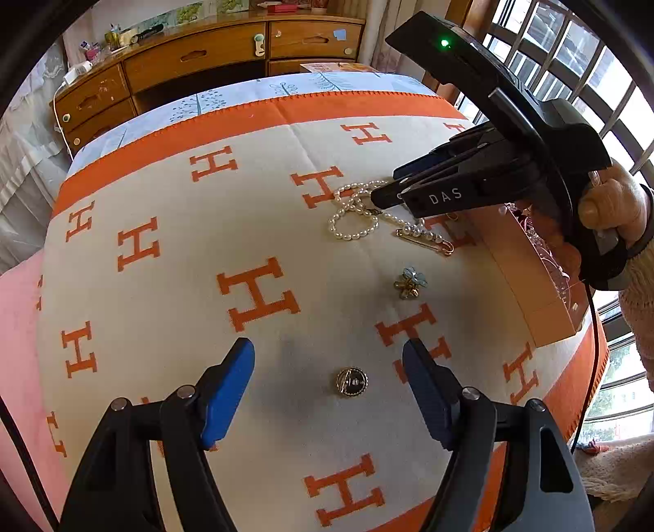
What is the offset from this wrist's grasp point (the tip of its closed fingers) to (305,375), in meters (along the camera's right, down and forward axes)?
(-0.013, 0.026, 0.018)

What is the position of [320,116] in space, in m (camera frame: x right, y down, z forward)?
(-0.006, -0.195, 0.260)

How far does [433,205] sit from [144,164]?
288mm

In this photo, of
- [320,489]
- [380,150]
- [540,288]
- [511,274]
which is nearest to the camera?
[320,489]

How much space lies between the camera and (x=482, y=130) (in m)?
0.133

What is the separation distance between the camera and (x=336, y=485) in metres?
0.119

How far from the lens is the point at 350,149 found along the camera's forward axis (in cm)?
23.7

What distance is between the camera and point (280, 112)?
258 millimetres

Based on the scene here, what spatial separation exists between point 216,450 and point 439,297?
0.627 feet

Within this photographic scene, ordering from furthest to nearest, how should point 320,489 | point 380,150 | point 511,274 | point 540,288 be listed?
1. point 380,150
2. point 511,274
3. point 540,288
4. point 320,489

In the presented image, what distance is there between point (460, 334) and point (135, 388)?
24.2 centimetres

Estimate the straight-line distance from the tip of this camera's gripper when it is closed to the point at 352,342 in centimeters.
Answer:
3.4

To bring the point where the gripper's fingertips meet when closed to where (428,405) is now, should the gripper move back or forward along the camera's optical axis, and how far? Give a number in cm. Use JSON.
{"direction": "back", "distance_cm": 5.1}

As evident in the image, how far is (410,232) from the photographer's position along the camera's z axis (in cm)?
19.8

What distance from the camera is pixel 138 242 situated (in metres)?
0.170

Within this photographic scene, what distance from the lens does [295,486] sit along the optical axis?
11.7 cm

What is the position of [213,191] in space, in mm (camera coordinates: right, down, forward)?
(-99, -76, 197)

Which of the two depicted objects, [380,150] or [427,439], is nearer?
[427,439]

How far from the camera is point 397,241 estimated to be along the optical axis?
0.640 feet

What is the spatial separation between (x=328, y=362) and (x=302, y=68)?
78.7 cm

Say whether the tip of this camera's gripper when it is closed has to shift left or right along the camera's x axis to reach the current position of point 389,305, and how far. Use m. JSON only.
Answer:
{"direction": "right", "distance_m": 0.045}

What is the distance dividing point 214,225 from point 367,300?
0.131 metres

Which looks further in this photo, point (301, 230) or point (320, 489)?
point (301, 230)

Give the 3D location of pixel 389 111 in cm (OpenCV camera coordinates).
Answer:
(8.9, -23.0, 28.6)

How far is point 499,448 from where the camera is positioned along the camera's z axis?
131mm

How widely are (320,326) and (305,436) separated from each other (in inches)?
2.84

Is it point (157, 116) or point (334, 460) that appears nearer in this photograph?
point (334, 460)
